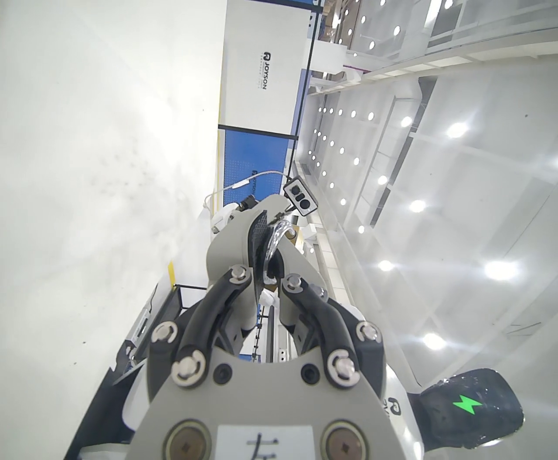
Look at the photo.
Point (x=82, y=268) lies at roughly 20 centimeters from the camera.
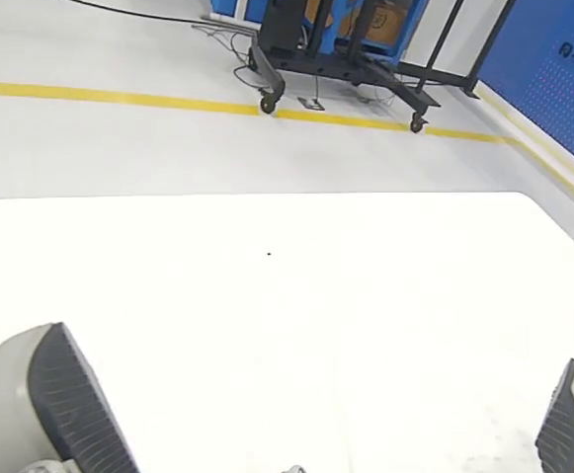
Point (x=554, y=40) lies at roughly 316 centimeters from the camera.
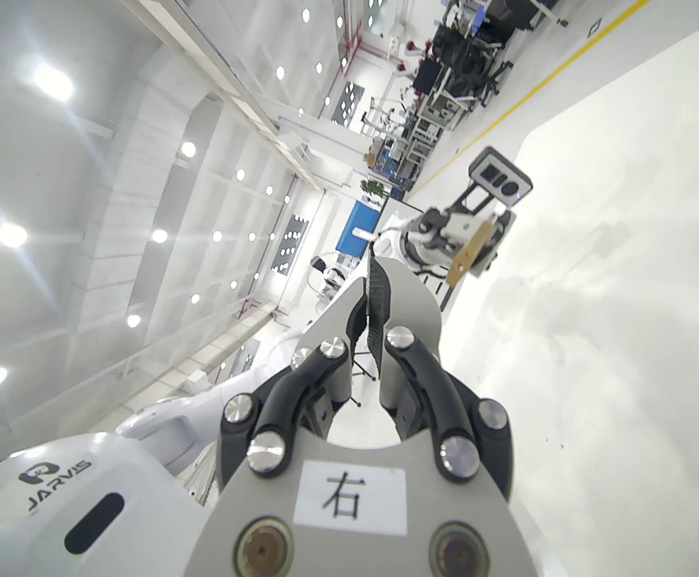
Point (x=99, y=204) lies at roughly 252 centimeters from the camera.
